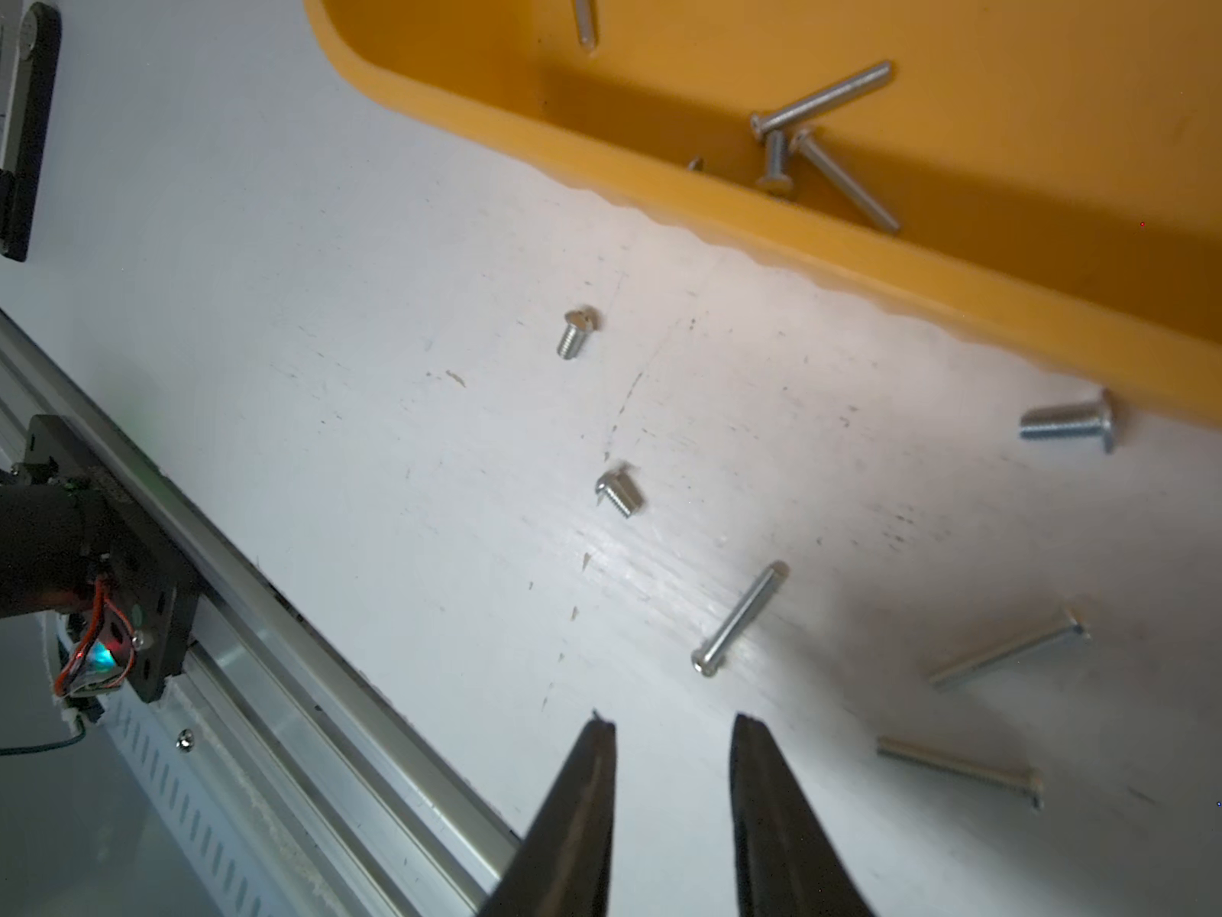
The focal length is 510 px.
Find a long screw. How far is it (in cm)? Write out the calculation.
Position in the image: (708, 657)
Edges: (697, 671), (779, 561)
Apparent size = sqrt((779 - 697)^2 + (671 - 561)^2) = 137 px
Actual size ≈ 3.7 cm
Distance = focal length * actual size / apparent size = 510 * 3.7 / 137 = 13.8 cm
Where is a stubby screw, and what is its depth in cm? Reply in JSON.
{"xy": [616, 485], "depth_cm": 15.2}
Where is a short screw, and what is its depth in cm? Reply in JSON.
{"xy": [1065, 422], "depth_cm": 10.7}
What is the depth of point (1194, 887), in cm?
10.0
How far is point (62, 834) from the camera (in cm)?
31.1
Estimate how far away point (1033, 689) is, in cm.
11.1
